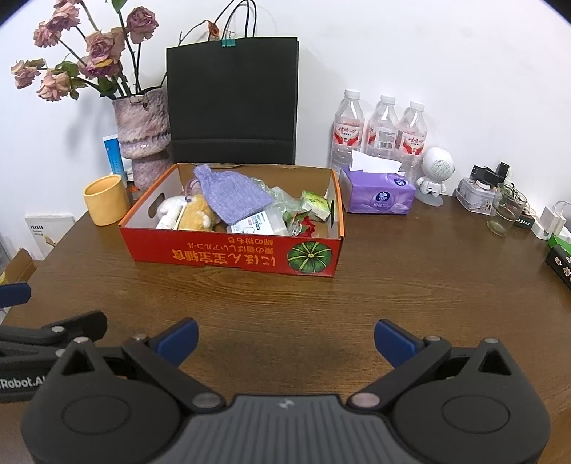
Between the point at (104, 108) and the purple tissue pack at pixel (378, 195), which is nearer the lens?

The purple tissue pack at pixel (378, 195).

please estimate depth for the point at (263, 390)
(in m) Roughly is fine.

0.24m.

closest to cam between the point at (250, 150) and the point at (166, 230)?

The point at (166, 230).

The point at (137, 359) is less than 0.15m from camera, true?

Yep.

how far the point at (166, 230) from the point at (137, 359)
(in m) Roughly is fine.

0.30m.

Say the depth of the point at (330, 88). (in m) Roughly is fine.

0.52m.

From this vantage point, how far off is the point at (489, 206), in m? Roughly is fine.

0.55m.

